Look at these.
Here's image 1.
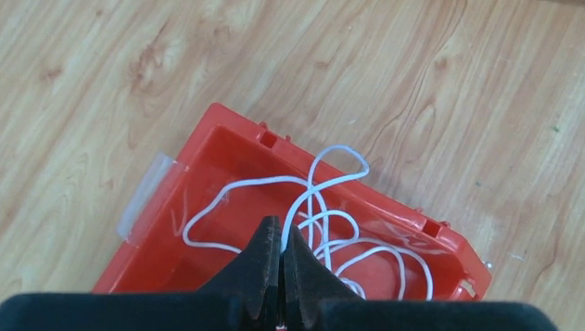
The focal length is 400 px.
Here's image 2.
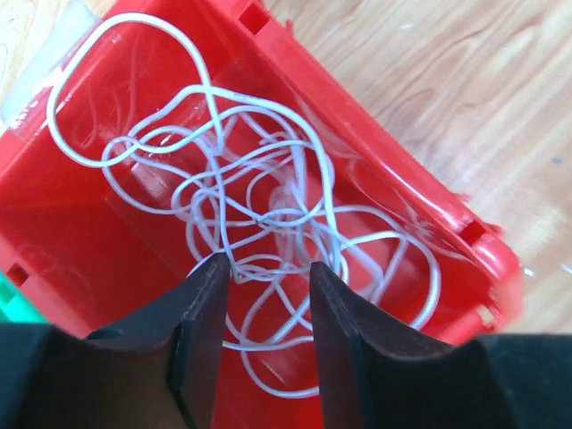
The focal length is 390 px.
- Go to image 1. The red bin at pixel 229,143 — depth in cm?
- 20.7 cm.
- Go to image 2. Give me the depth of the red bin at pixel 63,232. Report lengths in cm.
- 14.5 cm.
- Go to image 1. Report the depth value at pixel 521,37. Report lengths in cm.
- 28.8 cm.
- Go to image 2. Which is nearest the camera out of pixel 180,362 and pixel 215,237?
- Pixel 180,362.
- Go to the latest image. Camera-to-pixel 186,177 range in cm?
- 18.5 cm.
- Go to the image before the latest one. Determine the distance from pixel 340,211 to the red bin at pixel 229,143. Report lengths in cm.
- 6.8 cm.
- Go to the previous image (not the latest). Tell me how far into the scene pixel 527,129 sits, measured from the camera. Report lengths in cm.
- 27.6 cm.
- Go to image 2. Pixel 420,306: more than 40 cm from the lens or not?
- No.
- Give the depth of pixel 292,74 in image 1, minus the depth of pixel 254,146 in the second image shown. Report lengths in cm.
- 10.3 cm.
